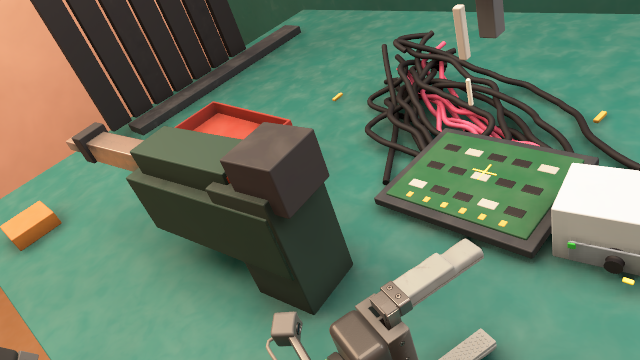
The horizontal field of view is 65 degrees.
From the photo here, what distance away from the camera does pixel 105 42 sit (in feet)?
3.526

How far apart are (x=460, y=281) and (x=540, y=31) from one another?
25.01 inches

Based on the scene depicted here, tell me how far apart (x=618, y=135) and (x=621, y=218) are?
249 mm

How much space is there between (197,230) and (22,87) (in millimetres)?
1861

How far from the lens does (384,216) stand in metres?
0.677

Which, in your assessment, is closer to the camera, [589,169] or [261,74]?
[589,169]

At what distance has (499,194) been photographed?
613 millimetres

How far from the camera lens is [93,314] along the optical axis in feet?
2.262

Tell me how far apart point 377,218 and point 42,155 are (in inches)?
78.25

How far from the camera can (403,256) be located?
1.999 feet

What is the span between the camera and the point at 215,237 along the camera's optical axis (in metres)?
0.596

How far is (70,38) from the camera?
102.5 cm

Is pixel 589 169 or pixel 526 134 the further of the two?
pixel 526 134

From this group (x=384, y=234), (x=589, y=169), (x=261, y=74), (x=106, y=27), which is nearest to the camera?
(x=589, y=169)

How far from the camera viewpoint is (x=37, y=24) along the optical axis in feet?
6.738

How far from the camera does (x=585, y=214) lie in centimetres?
48.8

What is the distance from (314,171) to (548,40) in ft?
2.162

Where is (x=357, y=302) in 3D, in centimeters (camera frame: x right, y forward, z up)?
(4.3, 57.4, -14.0)

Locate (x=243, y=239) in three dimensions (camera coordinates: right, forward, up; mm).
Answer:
(-84, 551, -65)

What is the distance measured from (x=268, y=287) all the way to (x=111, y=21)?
0.770 meters

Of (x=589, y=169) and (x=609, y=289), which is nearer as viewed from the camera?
(x=609, y=289)

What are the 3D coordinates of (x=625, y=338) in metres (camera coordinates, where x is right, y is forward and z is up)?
(0.275, 0.453, -0.143)

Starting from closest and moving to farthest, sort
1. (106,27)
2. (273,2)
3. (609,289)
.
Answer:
1. (609,289)
2. (106,27)
3. (273,2)
